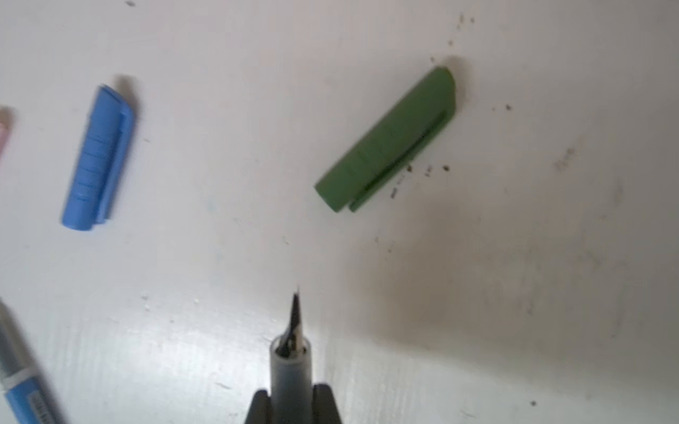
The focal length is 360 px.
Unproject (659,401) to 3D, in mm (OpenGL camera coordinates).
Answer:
(103, -58, -135)

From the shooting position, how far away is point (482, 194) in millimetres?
135

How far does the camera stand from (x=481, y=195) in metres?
0.135

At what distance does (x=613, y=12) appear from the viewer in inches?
5.09

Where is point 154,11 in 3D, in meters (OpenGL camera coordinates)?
(-0.079, 0.080, -0.140)

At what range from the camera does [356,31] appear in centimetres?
13.5

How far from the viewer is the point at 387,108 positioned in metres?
0.136

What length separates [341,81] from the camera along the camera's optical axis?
137 millimetres

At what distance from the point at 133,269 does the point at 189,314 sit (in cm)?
3.2

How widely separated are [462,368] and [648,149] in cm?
9.1

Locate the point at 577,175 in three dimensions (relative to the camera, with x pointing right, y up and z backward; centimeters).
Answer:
(7.8, 1.2, -13.2)

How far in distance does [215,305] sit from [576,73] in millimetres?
153

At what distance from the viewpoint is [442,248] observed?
137 mm

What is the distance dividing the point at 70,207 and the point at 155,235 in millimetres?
37

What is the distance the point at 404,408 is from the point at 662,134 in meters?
0.122

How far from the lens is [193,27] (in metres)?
0.140

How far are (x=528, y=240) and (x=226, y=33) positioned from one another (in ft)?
0.440

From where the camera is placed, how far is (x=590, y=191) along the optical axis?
132 millimetres
